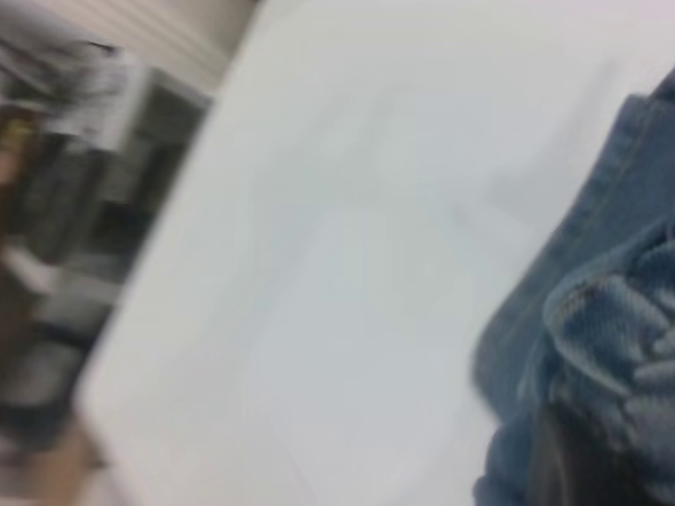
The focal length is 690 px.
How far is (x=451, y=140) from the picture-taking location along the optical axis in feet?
1.772

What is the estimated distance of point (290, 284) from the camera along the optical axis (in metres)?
0.647

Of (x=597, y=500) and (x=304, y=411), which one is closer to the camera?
(x=597, y=500)

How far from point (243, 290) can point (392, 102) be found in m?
0.243

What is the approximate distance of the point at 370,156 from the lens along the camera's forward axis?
620 millimetres

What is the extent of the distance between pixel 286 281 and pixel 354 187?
0.111 meters

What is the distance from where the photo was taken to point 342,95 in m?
0.693

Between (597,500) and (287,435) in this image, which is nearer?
(597,500)

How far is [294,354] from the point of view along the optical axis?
0.602 metres

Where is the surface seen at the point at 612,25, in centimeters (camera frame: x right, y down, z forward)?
(17.8, -14.7, 45.6)

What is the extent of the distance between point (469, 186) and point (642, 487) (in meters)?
0.403

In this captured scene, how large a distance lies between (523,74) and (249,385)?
35.5cm

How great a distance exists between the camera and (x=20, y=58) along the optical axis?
2.503 metres

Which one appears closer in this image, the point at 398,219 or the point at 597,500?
the point at 597,500

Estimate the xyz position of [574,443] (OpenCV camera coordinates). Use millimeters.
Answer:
(36, 29, 105)

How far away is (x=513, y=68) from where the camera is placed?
0.514 meters

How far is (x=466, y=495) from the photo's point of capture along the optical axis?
0.403m

